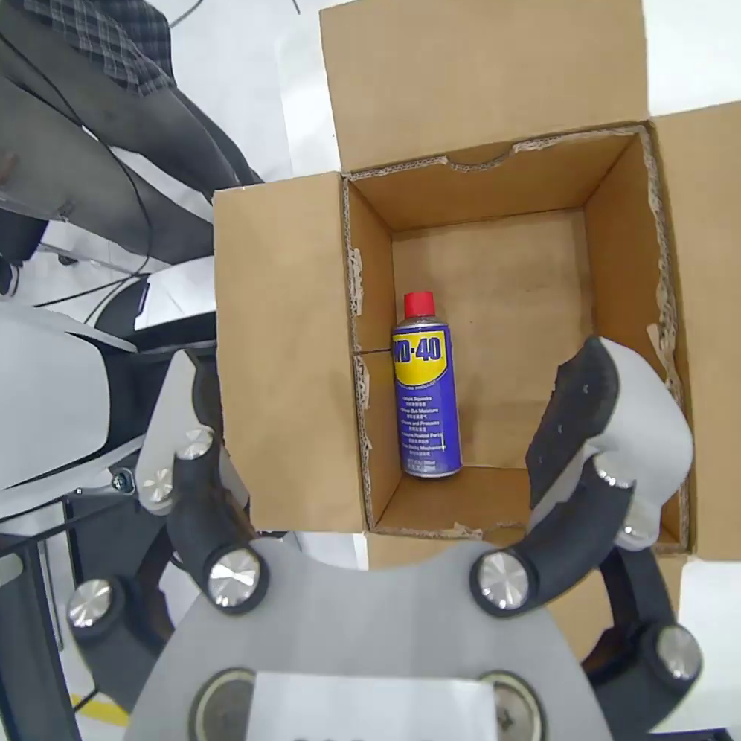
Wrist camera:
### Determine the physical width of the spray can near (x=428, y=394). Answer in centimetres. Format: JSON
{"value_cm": 6.2}

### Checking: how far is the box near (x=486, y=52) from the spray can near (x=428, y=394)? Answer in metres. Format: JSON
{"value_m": 0.296}

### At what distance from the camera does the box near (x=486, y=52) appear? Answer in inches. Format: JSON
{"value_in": 9.9}

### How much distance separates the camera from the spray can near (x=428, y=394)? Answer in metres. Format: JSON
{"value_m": 0.363}

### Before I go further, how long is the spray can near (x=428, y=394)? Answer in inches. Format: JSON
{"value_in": 7.7}

